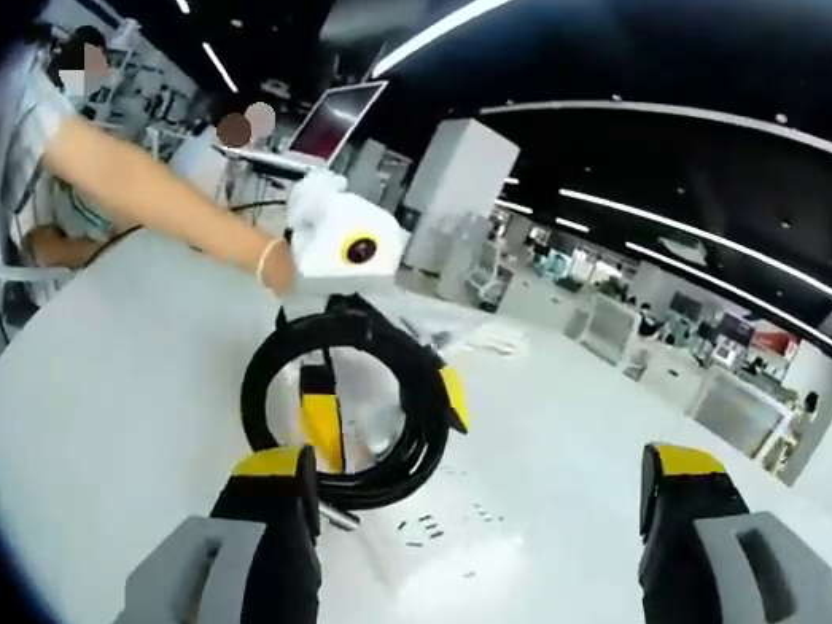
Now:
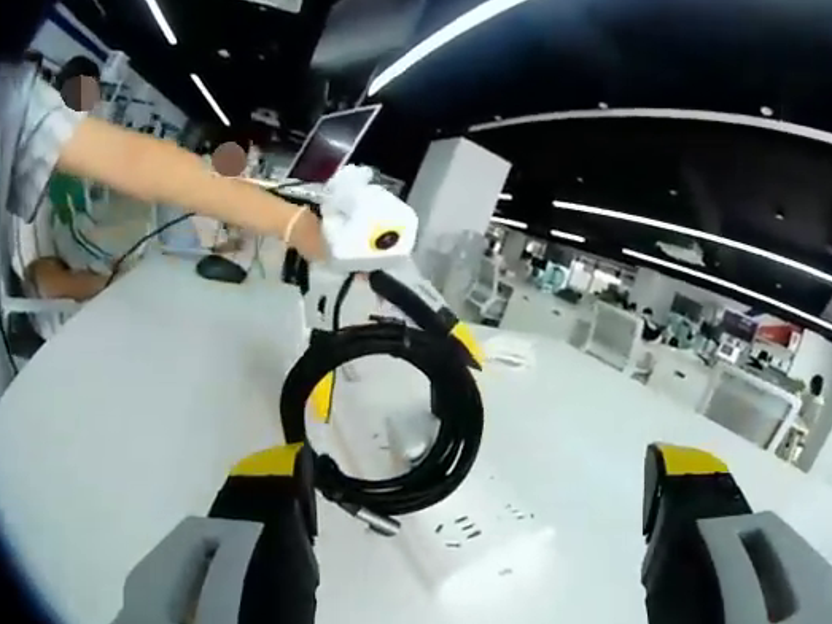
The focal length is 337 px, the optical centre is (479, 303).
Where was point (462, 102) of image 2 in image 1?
[474, 84]
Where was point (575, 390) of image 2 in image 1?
[564, 384]
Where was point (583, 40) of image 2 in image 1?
[600, 31]
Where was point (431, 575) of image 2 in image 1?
[391, 574]
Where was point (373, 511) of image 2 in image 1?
[332, 506]
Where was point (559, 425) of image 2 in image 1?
[544, 420]
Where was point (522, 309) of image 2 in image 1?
[521, 295]
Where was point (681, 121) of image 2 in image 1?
[694, 120]
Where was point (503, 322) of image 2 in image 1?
[501, 306]
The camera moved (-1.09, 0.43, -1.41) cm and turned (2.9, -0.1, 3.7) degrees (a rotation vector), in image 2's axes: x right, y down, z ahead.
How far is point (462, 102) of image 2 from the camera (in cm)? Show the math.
Match in image 1: (474, 84)
Lens distortion: too large to triangulate
Estimated depth: about 383.3 cm
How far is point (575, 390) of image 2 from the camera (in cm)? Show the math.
Match in image 1: (564, 384)
Lens distortion: small
Without the rotation = (564, 384) rotated by (-2.9, 0.1, -3.7) degrees = (571, 397)
Parallax in y = 397 - 390 = 7 px, too small to triangulate
Estimated depth: about 59.4 cm
